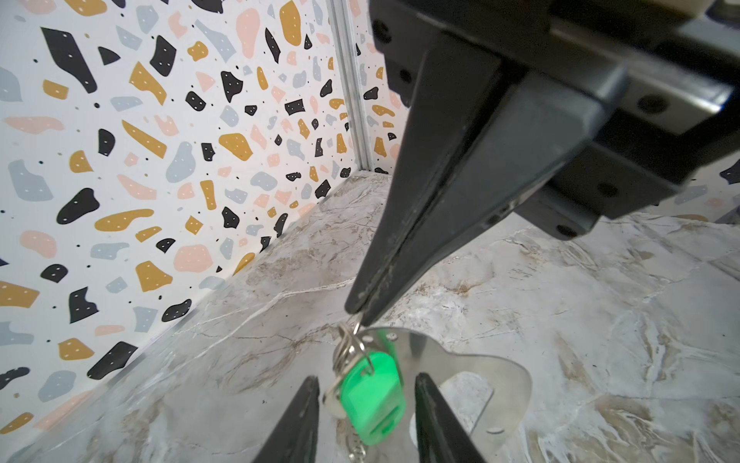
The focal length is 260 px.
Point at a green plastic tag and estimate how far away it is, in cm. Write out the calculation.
Location: (374, 402)
Opposite edges: (346, 411), (401, 385)
Span in the image = √((401 - 346)² + (411 - 385)²) = 61 px
Real span ≈ 2.2 cm
Depth = focal length × real span / span in the image = 260 × 2.2 / 61 = 9.4 cm
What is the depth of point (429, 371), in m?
0.137
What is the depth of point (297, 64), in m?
0.544
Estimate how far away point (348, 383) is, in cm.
8.6
